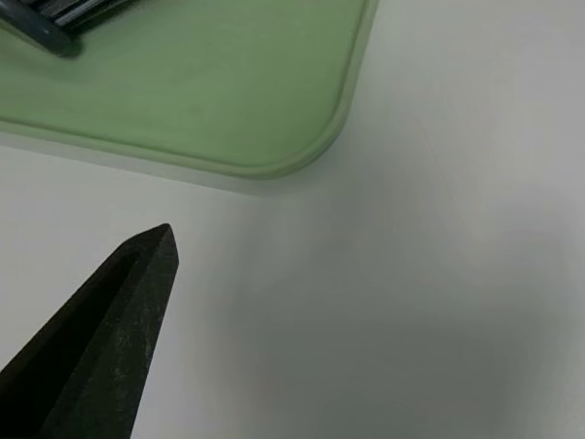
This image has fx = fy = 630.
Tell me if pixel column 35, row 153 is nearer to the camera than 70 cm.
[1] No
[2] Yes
2
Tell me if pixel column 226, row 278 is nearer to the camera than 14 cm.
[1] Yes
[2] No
2
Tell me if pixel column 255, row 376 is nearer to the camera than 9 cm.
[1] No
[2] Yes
1
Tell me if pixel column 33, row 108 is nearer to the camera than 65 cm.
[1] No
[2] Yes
2
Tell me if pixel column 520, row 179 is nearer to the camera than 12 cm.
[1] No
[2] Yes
1
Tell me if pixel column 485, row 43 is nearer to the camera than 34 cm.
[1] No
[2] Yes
2
